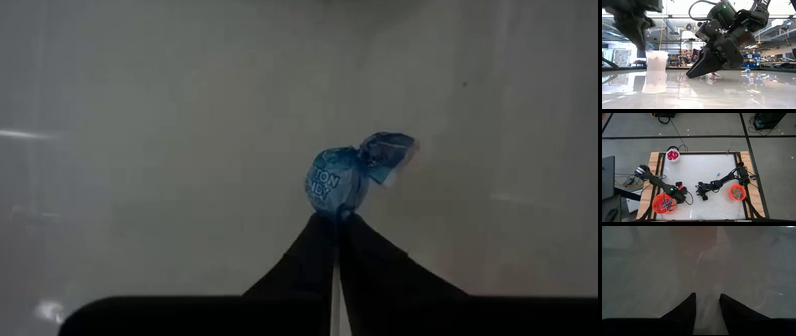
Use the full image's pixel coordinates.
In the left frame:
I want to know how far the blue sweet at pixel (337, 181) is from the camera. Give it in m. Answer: about 0.097 m
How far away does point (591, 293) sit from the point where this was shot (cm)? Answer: about 15.2 cm
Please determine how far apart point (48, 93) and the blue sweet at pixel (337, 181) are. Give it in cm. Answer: about 21.9 cm
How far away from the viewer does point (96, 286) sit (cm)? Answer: about 21.2 cm
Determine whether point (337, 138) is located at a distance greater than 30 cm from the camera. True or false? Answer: false
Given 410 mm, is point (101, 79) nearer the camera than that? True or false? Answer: true
